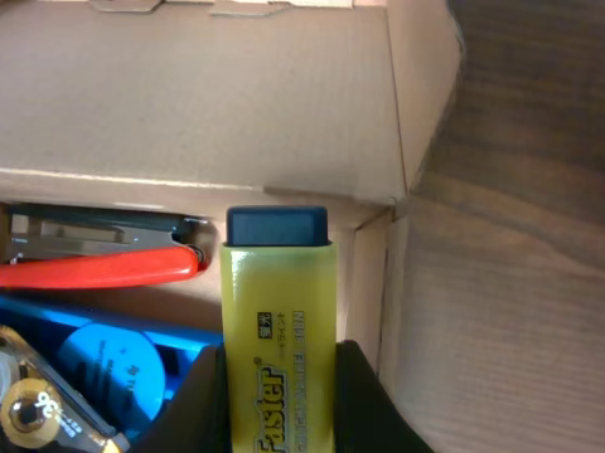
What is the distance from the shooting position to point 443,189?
204 millimetres

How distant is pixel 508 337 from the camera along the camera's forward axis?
0.199 metres

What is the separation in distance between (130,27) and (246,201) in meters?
0.122

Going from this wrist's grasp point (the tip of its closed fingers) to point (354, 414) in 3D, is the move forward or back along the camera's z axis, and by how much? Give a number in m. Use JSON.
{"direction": "back", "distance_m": 0.031}

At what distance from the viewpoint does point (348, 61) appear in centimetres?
15.7

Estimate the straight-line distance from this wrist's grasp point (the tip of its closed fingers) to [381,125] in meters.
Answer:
0.078

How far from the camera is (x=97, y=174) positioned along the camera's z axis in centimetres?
11.2

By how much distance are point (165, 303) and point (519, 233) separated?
17.9 centimetres

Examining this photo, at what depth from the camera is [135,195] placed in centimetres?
13.1

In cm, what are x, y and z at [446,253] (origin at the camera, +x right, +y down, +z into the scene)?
(7.0, 1.3, 20.2)

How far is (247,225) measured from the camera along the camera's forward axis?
0.083 meters

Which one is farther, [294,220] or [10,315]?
[10,315]

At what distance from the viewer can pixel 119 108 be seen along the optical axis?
133mm

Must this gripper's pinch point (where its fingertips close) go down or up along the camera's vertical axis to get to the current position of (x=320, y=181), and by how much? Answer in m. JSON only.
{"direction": "up", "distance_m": 0.046}

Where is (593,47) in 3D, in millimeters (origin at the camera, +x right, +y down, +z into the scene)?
(143, -88, 203)

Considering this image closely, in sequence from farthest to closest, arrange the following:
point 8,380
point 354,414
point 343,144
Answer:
point 8,380 > point 343,144 > point 354,414

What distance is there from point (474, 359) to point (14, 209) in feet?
0.769

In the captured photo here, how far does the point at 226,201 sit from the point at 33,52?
0.114 metres

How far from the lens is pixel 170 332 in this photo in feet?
0.604

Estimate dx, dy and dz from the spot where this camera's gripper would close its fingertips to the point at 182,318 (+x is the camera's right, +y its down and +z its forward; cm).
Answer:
(-5.8, 1.3, 11.0)

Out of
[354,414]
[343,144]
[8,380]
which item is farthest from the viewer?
[8,380]

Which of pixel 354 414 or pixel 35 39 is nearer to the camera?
pixel 354 414

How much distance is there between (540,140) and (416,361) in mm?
124

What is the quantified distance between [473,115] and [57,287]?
22.0 centimetres

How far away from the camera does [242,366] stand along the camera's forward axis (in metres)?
0.080

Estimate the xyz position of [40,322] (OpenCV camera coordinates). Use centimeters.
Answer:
(-12.1, 4.5, 18.5)

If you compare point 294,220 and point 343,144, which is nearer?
point 294,220
